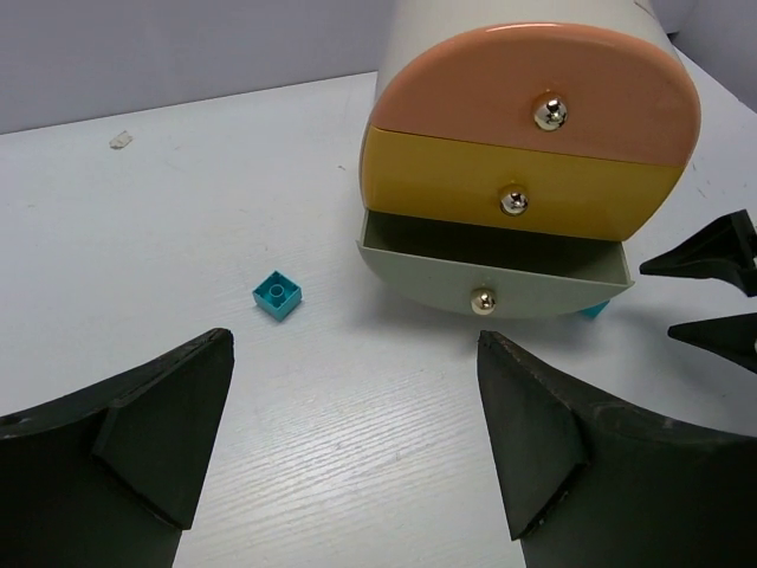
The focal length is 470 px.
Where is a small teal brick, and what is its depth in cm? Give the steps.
Pixel: (277, 296)
Opposite edges: (263, 281), (293, 308)
Size in pixels = sqrt((293 - 263)^2 + (308 - 281)^2) = 40 px
Physical size: about 3.7 cm
Depth = focal length * physical size / size in pixels = 470 * 3.7 / 40 = 43.5 cm
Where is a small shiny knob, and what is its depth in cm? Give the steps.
Pixel: (550, 115)
Opposite edges: (540, 104), (562, 125)
Size in pixels = sqrt((562 - 540)^2 + (125 - 104)^2) = 30 px
Physical size: about 1.9 cm
Depth = focal length * physical size / size in pixels = 470 * 1.9 / 30 = 29.8 cm
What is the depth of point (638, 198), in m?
0.344
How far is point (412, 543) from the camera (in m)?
0.339
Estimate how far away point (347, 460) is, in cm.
36.8
